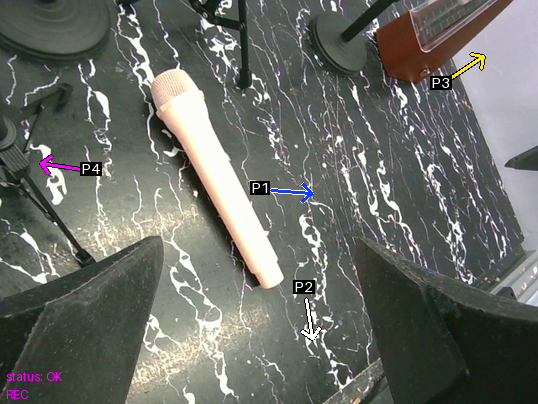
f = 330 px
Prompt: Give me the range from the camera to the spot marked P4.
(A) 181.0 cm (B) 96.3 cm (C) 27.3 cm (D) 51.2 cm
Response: (C) 27.3 cm

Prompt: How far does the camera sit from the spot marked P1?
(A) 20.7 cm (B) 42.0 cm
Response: (B) 42.0 cm

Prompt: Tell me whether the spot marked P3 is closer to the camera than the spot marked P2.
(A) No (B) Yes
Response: (A) No

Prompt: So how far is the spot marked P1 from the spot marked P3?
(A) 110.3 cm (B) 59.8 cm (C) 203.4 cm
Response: (B) 59.8 cm

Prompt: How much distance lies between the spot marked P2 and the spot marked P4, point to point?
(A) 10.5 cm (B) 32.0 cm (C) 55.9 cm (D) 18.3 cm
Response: (B) 32.0 cm

